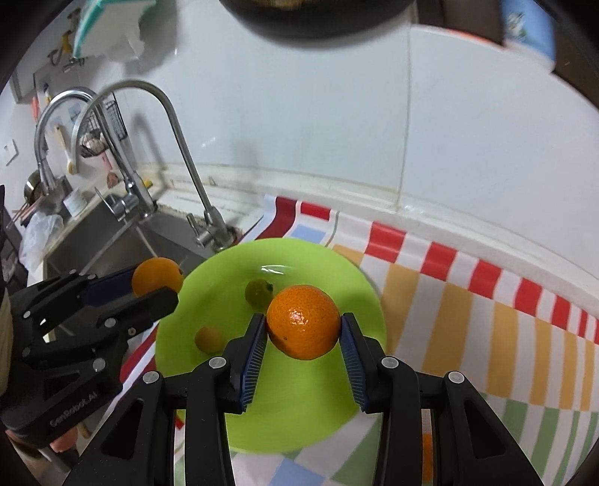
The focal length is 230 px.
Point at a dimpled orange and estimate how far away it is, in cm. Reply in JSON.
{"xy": [303, 321], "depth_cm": 10.3}
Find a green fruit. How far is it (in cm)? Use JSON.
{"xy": [258, 292], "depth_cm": 21.1}
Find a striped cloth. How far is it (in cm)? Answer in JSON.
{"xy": [486, 299], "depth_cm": 19.6}
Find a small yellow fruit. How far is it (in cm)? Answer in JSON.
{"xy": [210, 338], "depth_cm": 18.4}
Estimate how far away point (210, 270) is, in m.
0.248
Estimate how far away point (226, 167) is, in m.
0.348
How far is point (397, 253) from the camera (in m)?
0.251
